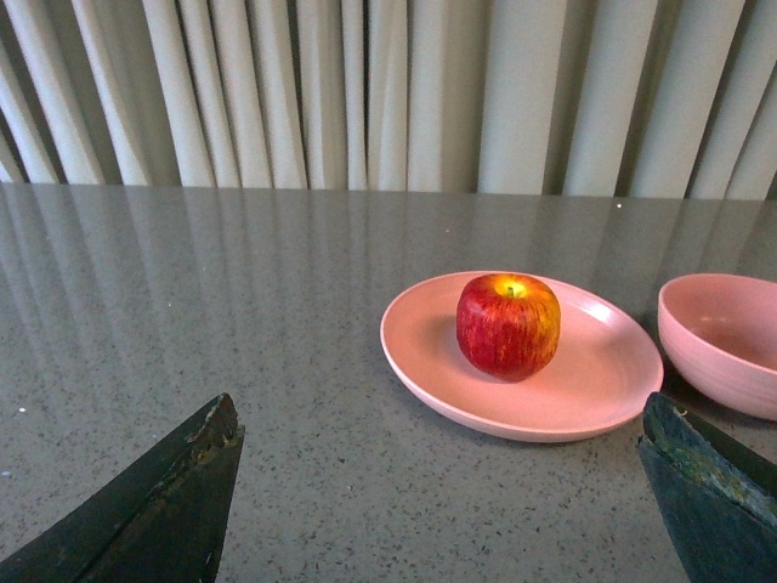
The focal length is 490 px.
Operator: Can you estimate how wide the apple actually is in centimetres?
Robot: 6.7
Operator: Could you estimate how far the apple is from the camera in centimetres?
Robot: 30.1
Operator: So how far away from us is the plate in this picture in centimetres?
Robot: 31.5
